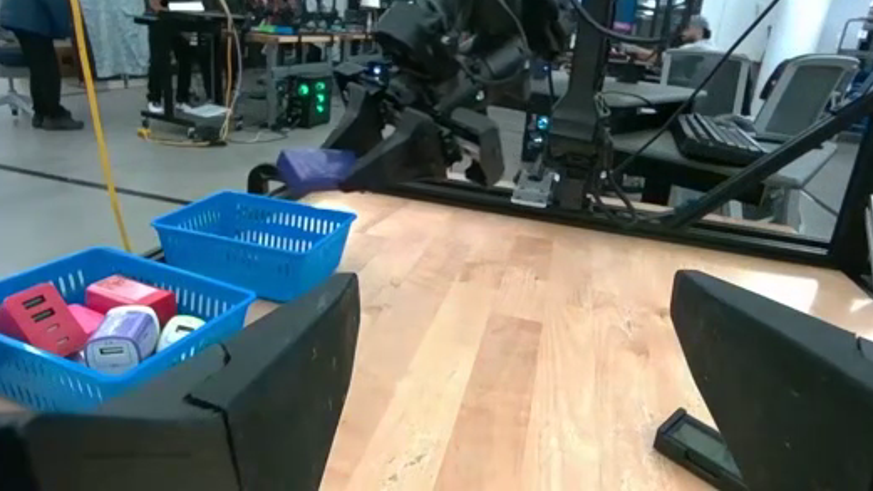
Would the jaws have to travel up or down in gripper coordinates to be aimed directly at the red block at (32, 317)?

down

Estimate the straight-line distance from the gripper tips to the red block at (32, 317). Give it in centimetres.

~33 cm

